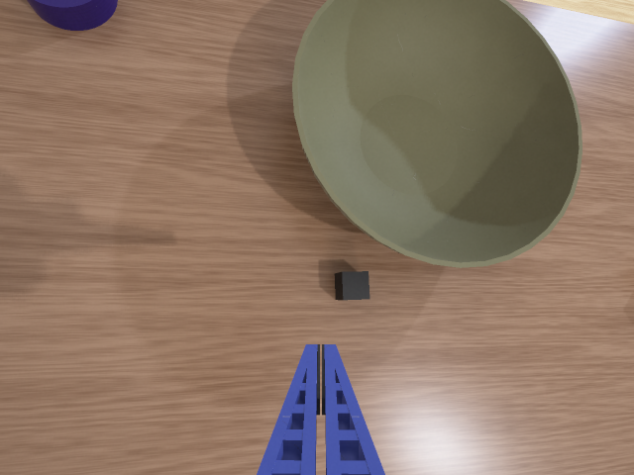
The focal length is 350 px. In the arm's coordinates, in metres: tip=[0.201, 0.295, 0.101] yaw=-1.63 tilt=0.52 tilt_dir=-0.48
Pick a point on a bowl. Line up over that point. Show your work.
Bowl: at (438, 126)
Going straight down, the gripper lands at: (283, 327)
Gap right in the picture ≈ 0.115 m
Gap up in the picture ≈ 0.148 m
Picture right, in the arm's axes = (cos(yaw), sin(yaw)) = (cos(-1.63), sin(-1.63)) = (-0.059, -0.998)
Picture up, in the arm's axes = (-sin(yaw), cos(yaw)) = (0.998, -0.059)
Move = gap right × picture right + gap up × picture up = 0.115 × (-0.059, -0.998) + 0.148 × (0.998, -0.059) = (0.141, -0.124) m
Target = tip + move = (0.201, 0.295) + (0.141, -0.124) = (0.342, 0.171) m
Distance to move = √(0.141² + (-0.124)²) = 0.188 m
Lined up already (within 0.02 m)? 0.188 ≥ 0.02, so no
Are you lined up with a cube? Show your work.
Cube: at (352, 285)
Going straight down, the gripper lands at: (283, 327)
Gap right in the picture ≈ 0.041 m
Gap up in the picture ≈ 0.026 m
Picture right, in the arm's axes = (cos(yaw), sin(yaw)) = (cos(-1.63), sin(-1.63)) = (-0.059, -0.998)
Picture up, in the arm's axes = (-sin(yaw), cos(yaw)) = (0.998, -0.059)
Move = gap right × picture right + gap up × picture up = 0.041 × (-0.059, -0.998) + 0.026 × (0.998, -0.059) = (0.024, -0.042) m
Target = tip + move = (0.201, 0.295) + (0.024, -0.042) = (0.225, 0.253) m
Distance to move = √(0.024² + (-0.042)²) = 0.048 m
Lined up (within 0.02 m)? 0.048 ≥ 0.02, so no
